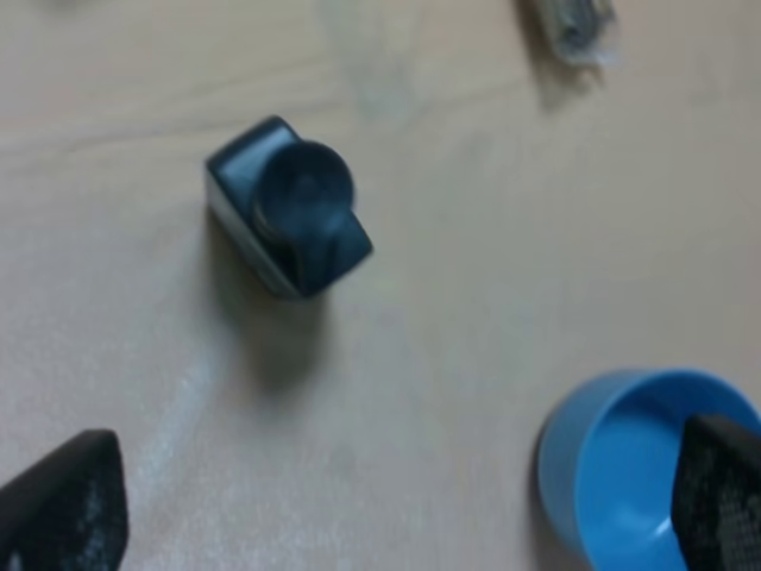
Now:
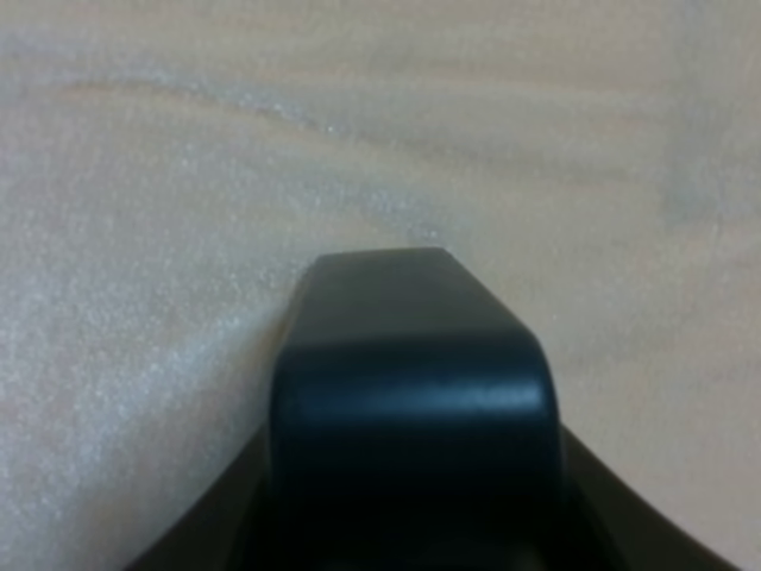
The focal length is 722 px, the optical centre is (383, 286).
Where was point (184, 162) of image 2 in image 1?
[127, 174]
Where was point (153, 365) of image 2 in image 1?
[148, 279]
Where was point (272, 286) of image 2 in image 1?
[192, 219]
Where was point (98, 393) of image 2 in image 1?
[125, 302]
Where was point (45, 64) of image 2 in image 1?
[46, 151]
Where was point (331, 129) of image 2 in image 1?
[191, 135]
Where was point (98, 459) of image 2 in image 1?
[137, 337]
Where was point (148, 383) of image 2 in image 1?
[149, 289]
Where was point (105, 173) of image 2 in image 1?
[91, 192]
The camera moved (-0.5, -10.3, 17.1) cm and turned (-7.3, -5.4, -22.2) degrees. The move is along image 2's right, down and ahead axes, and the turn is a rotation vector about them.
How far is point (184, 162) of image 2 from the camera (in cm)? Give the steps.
Match in image 1: (127, 174)
Lens distortion: small
Without the rotation = (127, 174) rotated by (7.3, 5.4, 22.2) degrees = (271, 6)
Parallax in y = 6 - 162 = -156 px
Pixels from centre = 6 - 286 = -280 px
Depth = (focal length * move down - pixels from centre * move ahead) / parallax = (722 * (-10.3) - (-280) * 17.1) / (-156) = (-7436.6 - (-4788)) / (-156) = -2648.6 / (-156) = 17.0 cm
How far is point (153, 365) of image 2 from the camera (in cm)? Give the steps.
Match in image 1: (148, 279)
Lens distortion: small
Without the rotation = (148, 279) rotated by (7.3, 5.4, 22.2) degrees = (254, 115)
Parallax in y = 115 - 365 = -250 px
Pixels from centre = 115 - 286 = -171 px
Depth = (focal length * move down - pixels from centre * move ahead) / parallax = (722 * (-10.3) - (-171) * 17.1) / (-250) = (-7436.6 - (-2924.1)) / (-250) = -4512.5 / (-250) = 18.1 cm
